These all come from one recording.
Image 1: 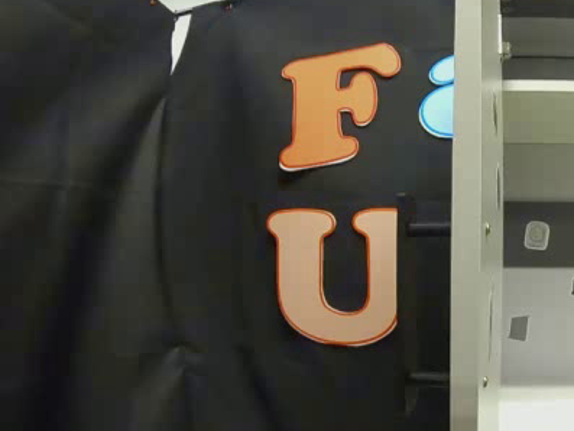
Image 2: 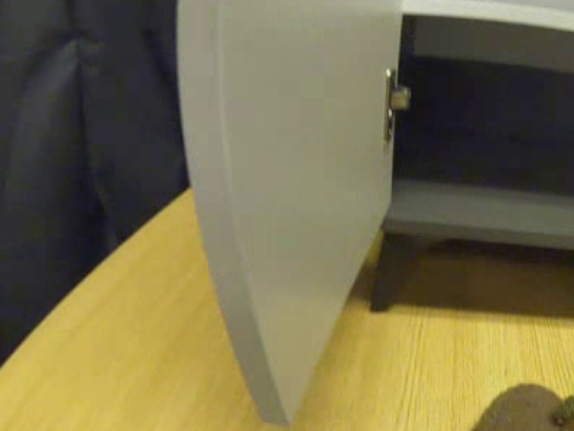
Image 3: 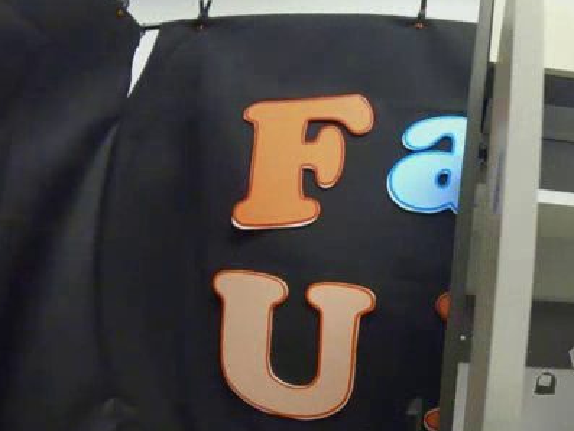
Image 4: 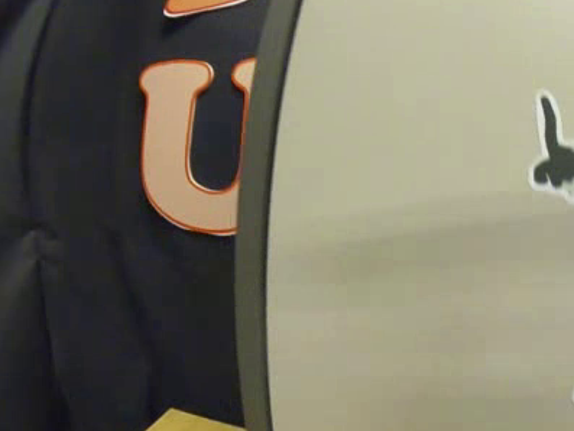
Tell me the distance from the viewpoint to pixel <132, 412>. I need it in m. ~0.856 m
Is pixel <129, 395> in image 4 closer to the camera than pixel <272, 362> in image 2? No
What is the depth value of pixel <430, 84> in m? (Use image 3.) ~0.913 m
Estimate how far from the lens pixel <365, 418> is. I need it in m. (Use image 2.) ~0.344 m
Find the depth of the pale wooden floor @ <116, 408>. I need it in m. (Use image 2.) ~0.379 m
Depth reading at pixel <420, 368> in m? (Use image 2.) ~0.384 m
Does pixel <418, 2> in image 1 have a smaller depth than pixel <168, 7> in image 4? No
